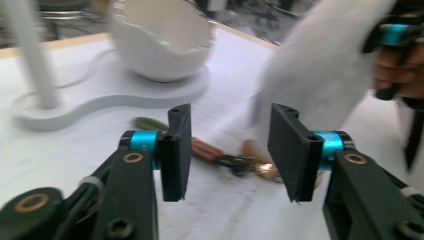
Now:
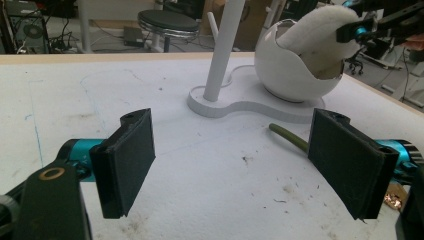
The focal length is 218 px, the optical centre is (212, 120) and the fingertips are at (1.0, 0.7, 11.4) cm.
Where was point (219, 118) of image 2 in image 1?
[66, 128]
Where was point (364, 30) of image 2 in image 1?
out of view
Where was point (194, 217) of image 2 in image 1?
out of view
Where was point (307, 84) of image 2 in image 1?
[172, 60]
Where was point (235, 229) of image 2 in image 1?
out of view
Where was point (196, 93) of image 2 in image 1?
[26, 103]
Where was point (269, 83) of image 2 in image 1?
[135, 67]
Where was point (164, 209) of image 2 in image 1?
out of view
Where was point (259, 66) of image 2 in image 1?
[116, 49]
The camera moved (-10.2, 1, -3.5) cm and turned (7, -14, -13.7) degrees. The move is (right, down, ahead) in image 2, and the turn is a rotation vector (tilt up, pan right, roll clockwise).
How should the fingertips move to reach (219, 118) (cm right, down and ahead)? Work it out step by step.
Match in image 1: (66, 128)
Lens distortion: small
With the camera's turn undone = (66, 128) rotated by (-7, 14, 13.7) degrees = (132, 127)
Shift in x = 132 − 219 = -87 px
Pixels from centre = 132 − 212 = -80 px
Depth = (focal length × move right − pixels from centre × move ahead) ÷ shift = (218 × (-10.2) − (-80) × (-3.5)) ÷ (-87) = (-2223.6 − 280) ÷ (-87) = -2503.6 ÷ (-87) = 28.8 cm
Right of the camera = (x − centre x) × depth ÷ focal length = (219 − 212) × 28.8 ÷ 218 = 0.9 cm
Down from the camera = (y − centre y) × depth ÷ focal length = (118 − 120) × 28.8 ÷ 218 = -0.3 cm
Offset = (right, down, depth) − fingertips = (0.9, -0.3, 28.8) − (1.0, 0.7, 11.4) = (-0.1, -1.0, 17.4) cm
Between the fingers? no
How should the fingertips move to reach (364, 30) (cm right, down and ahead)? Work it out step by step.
Match in image 1: out of view, so can't triangulate
Estimated depth ≈ 26.8 cm
Right of the camera ≈ 19.0 cm
Down from the camera ≈ -11.2 cm
Offset = (right, down, depth) − fingertips = (19.0, -11.2, 26.8) − (1.0, 0.7, 11.4) = (18.0, -11.9, 15.4) cm
Between the fingers? no
